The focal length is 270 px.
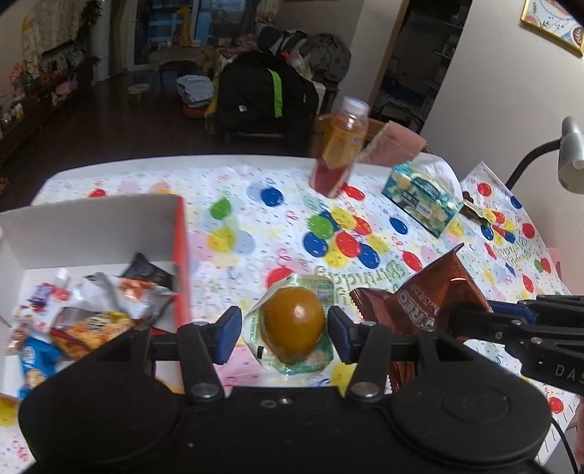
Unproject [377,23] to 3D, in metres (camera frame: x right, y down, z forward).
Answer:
(0.664, -1.663, 1.417)

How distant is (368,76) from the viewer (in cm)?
176.9

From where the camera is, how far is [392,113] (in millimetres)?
2970

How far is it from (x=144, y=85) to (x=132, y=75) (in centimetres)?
131.3

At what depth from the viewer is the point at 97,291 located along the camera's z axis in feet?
0.789

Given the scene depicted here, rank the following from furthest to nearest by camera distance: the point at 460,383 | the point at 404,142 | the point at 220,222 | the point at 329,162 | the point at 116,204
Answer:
the point at 404,142 → the point at 329,162 → the point at 220,222 → the point at 116,204 → the point at 460,383

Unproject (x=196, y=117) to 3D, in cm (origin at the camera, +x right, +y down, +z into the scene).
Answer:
(-80.2, -116.1, 212.9)

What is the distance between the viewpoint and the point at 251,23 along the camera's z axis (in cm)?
325.3

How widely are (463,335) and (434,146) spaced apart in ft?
3.895

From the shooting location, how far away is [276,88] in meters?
1.582

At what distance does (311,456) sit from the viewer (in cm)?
4.1

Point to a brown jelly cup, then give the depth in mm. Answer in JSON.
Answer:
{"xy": [293, 322], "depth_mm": 140}

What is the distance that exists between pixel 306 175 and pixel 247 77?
1407mm

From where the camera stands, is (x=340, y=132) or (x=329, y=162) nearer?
(x=340, y=132)

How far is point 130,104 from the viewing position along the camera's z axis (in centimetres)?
228.4

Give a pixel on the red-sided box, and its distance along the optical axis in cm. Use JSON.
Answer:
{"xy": [87, 233], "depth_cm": 26.7}

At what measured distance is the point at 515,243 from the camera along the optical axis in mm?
534

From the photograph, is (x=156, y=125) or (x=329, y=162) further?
(x=156, y=125)

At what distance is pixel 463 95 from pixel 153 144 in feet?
6.613
